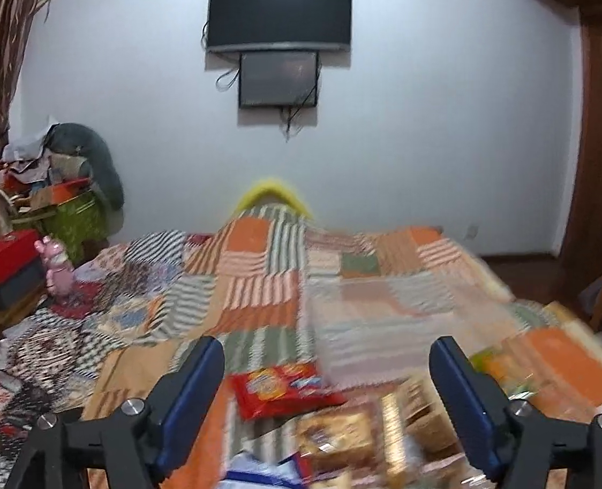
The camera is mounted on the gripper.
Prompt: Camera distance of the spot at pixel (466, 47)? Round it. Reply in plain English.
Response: Relative to the camera, the spot at pixel (466, 47) sits at a depth of 151 centimetres.

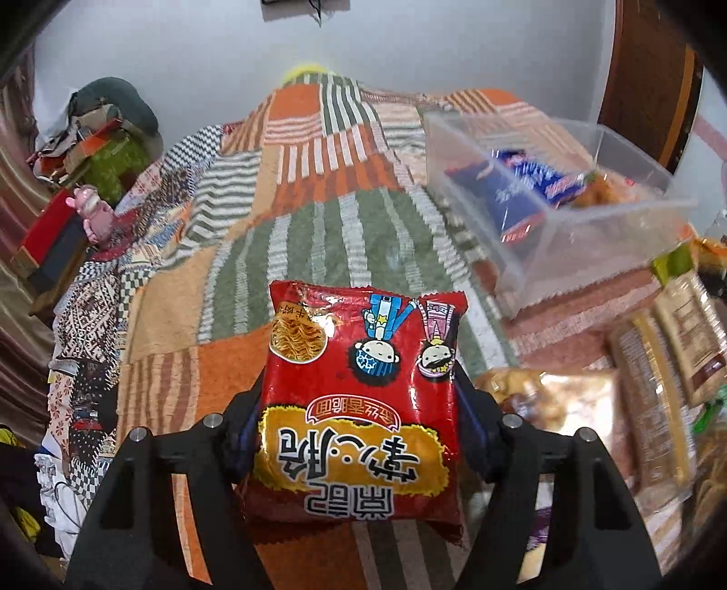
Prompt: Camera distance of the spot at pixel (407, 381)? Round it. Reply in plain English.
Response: Relative to the camera, the spot at pixel (407, 381) sits at a depth of 10 centimetres.

